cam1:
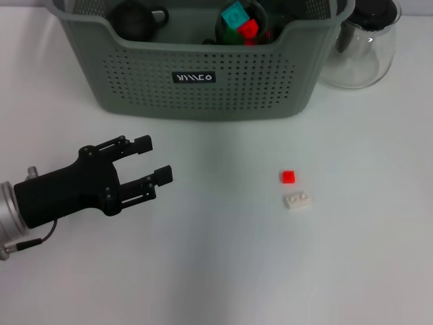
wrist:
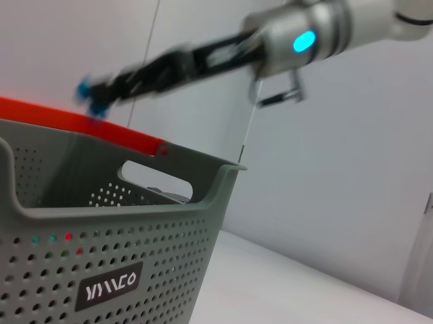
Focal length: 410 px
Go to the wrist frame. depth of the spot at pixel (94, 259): 25.7 cm.
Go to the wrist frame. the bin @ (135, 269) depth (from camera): 29.5 cm.
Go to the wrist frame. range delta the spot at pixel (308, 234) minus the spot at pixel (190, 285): 50.1 cm.
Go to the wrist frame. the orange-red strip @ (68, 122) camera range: 51.0 cm.
